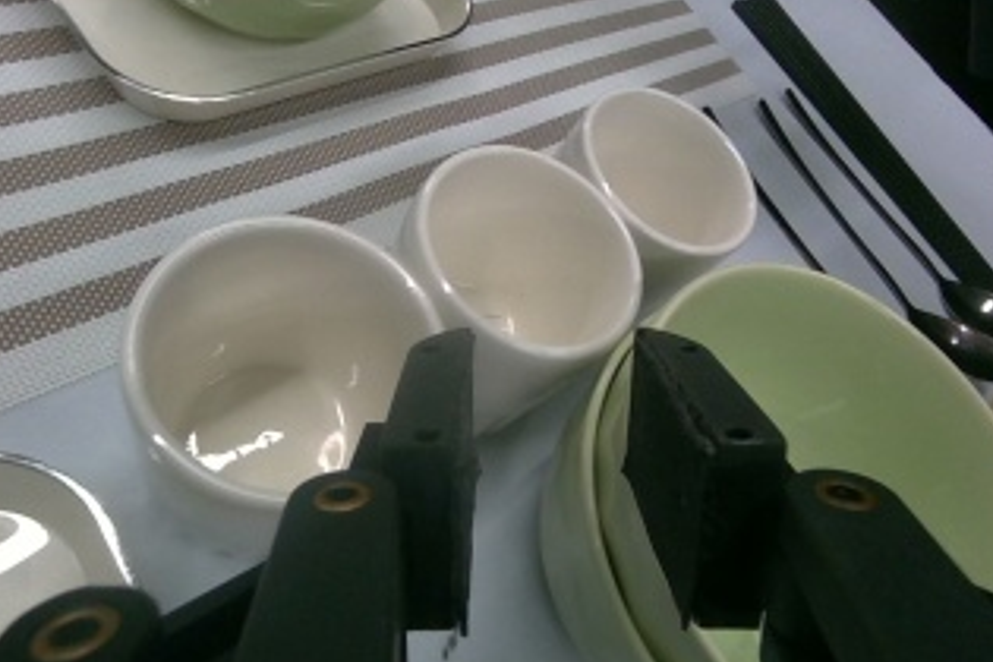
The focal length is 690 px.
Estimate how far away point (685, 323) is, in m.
0.175
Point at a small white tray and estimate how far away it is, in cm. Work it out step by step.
Position in the image: (193, 70)
Endpoints: (86, 44), (442, 44)
Size in pixels = 442 - 86 = 356 px
Actual size: about 12.3 cm
Depth = focal length * actual size / size in pixels = 690 * 12.3 / 356 = 23.8 cm
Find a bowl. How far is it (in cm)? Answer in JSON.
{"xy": [881, 414], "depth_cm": 20.1}
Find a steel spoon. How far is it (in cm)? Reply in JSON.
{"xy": [972, 304], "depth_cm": 35.1}
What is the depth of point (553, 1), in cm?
33.8
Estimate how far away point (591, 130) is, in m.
0.217
